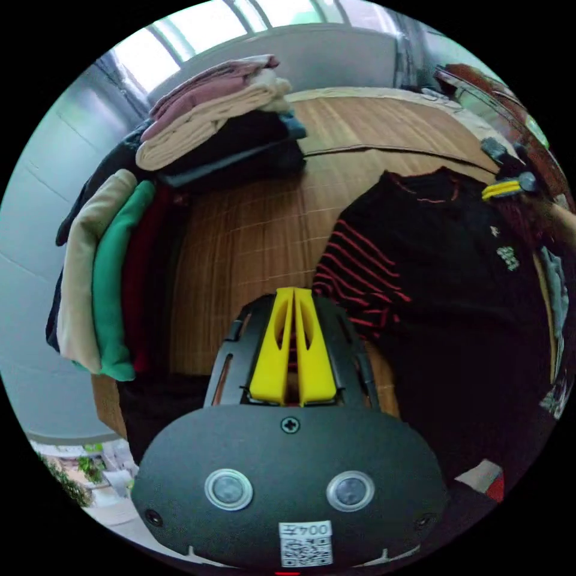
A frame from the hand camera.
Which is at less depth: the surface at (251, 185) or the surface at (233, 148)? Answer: The surface at (233, 148).
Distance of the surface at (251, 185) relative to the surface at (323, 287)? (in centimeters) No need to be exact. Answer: ~31 cm.
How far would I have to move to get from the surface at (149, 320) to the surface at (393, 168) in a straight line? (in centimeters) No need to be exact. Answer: ~60 cm.
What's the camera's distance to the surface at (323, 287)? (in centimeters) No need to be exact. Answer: ~23 cm.
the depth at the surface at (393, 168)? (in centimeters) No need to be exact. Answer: ~27 cm.
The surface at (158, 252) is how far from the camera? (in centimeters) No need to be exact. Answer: ~28 cm.
